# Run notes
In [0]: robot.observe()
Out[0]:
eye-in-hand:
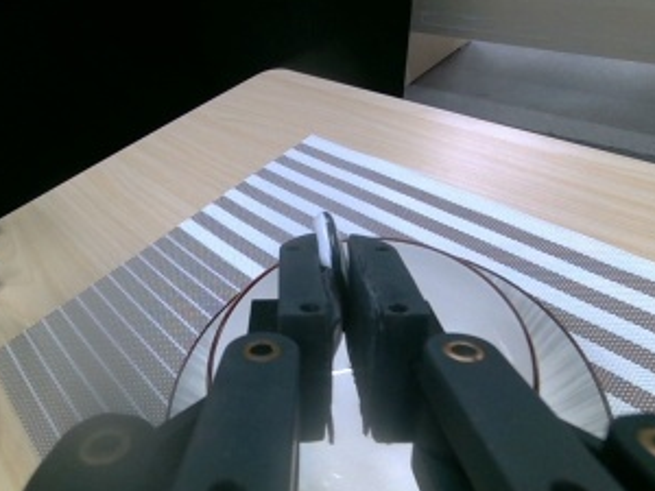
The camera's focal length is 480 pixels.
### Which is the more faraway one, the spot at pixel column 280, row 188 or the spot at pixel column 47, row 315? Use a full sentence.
From the camera's viewpoint, the farther of the spot at pixel column 280, row 188 and the spot at pixel column 47, row 315 is the spot at pixel column 280, row 188.

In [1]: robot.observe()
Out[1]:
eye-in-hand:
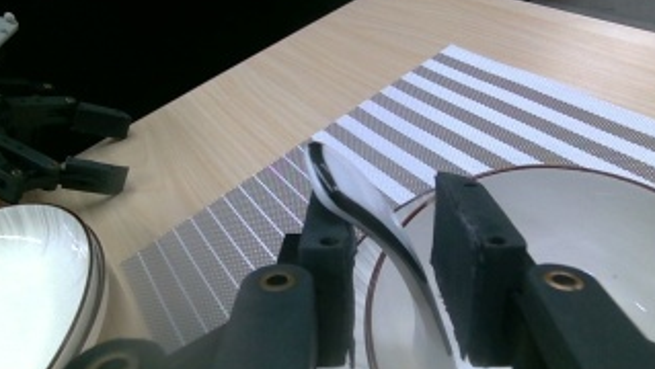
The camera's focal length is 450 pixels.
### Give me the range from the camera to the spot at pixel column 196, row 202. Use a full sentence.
Seen from the camera, the spot at pixel column 196, row 202 lies at a depth of 31.4 centimeters.

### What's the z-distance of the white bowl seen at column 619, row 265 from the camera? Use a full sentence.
The depth at the white bowl seen at column 619, row 265 is 14.9 centimeters.

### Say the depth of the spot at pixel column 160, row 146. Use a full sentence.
The picture puts the spot at pixel column 160, row 146 at a depth of 37.6 centimeters.

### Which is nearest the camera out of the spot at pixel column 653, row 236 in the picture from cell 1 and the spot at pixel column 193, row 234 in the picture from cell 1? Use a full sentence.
Of the spot at pixel column 653, row 236 in the picture from cell 1 and the spot at pixel column 193, row 234 in the picture from cell 1, the shallower in depth is the spot at pixel column 653, row 236 in the picture from cell 1.

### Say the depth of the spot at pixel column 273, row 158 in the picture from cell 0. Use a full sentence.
In camera coordinates, the spot at pixel column 273, row 158 in the picture from cell 0 has a depth of 41.1 centimeters.

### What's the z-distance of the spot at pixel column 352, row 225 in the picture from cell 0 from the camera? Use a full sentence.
The depth of the spot at pixel column 352, row 225 in the picture from cell 0 is 33.2 centimeters.

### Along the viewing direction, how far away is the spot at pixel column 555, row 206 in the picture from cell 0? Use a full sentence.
The estimated depth of the spot at pixel column 555, row 206 in the picture from cell 0 from the camera is 32.2 centimeters.

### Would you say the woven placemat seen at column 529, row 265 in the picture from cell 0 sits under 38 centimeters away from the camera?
yep

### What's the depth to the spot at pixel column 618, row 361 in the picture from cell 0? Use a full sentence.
The distance between the lens and the spot at pixel column 618, row 361 in the picture from cell 0 is 23.7 centimeters.

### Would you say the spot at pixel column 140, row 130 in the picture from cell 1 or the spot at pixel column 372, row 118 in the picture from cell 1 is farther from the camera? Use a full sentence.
Of the spot at pixel column 140, row 130 in the picture from cell 1 and the spot at pixel column 372, row 118 in the picture from cell 1, the one sitting further away is the spot at pixel column 140, row 130 in the picture from cell 1.

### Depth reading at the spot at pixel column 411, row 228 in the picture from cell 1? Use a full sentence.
The distance between the lens and the spot at pixel column 411, row 228 in the picture from cell 1 is 16.0 centimeters.

